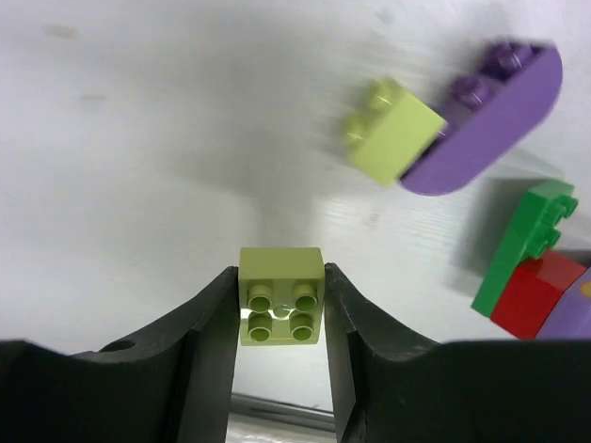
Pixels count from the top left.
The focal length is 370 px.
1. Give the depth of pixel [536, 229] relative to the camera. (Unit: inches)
It's about 6.0 in away.
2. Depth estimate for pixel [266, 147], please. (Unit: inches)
About 6.6 in from the camera.
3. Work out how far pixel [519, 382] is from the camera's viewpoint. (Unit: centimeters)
Maybe 3.1 cm.
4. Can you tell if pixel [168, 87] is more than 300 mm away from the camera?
No.
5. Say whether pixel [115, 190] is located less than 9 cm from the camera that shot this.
No.
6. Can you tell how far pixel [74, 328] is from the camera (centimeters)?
Maybe 23.5 cm.
